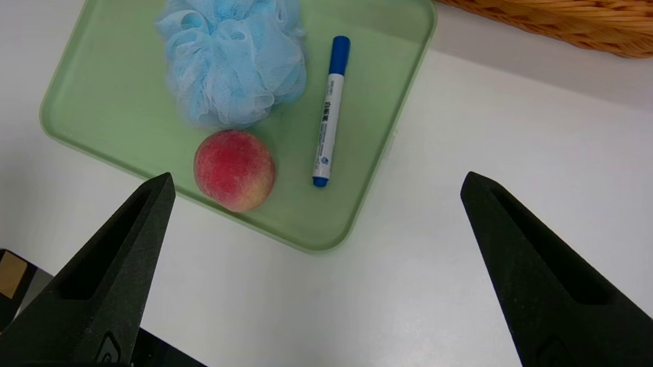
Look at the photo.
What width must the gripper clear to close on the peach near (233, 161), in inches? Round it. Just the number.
3
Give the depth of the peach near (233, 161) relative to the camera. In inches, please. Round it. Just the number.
12
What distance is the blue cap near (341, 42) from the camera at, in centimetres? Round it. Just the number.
36
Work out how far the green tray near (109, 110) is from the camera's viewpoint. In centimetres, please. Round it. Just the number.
43
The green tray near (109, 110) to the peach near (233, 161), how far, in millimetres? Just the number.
205
